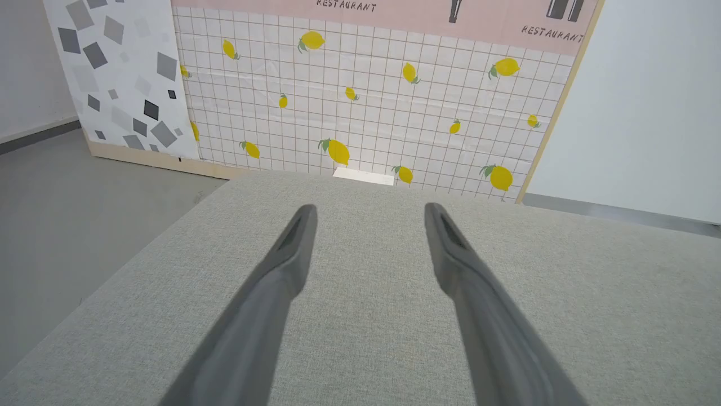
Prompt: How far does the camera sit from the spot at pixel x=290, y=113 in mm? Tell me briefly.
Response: Close to 979 millimeters.

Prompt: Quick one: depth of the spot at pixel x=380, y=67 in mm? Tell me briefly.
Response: 861 millimeters, roughly.

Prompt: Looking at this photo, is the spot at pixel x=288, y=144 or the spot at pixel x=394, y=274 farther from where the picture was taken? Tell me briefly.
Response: Looks like the spot at pixel x=288, y=144.

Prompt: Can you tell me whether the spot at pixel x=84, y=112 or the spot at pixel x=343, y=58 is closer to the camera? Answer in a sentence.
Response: That's the spot at pixel x=343, y=58.

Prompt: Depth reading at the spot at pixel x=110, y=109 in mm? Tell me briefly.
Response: 1087 millimeters or so.

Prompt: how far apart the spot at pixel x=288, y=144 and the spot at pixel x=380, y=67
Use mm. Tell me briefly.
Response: Roughly 434 millimeters.

